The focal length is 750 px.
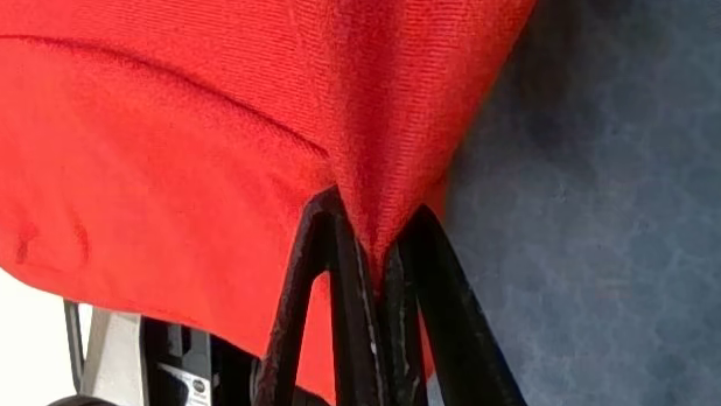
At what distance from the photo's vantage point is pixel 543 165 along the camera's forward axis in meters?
0.12

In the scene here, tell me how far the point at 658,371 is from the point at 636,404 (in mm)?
10

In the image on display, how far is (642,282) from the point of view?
11.7cm

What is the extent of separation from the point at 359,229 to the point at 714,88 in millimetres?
52

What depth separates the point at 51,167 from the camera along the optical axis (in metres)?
0.19

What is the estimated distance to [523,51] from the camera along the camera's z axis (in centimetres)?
12.0

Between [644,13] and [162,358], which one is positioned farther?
[162,358]

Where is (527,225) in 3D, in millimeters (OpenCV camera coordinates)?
(28, 4, 129)

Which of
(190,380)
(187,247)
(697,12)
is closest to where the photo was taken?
(697,12)

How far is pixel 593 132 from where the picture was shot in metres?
0.12

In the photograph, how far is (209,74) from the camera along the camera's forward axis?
14.3 centimetres

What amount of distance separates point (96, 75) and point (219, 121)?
0.03 meters

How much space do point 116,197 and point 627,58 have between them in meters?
0.12

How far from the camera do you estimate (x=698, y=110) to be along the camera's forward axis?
4.16 inches

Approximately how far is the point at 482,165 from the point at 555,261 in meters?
0.02

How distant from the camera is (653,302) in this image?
0.386ft

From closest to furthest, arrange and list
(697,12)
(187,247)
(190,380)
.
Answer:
(697,12) → (187,247) → (190,380)

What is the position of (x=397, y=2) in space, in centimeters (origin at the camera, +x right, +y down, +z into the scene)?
(0.5, -2.7, 10.6)

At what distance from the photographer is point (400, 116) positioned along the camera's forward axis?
112mm

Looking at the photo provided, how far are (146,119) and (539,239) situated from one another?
8.2 centimetres

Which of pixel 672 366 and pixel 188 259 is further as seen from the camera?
pixel 188 259

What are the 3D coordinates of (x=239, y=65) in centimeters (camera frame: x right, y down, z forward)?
(-2.2, -2.5, 13.7)

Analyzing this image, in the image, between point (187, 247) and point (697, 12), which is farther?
point (187, 247)
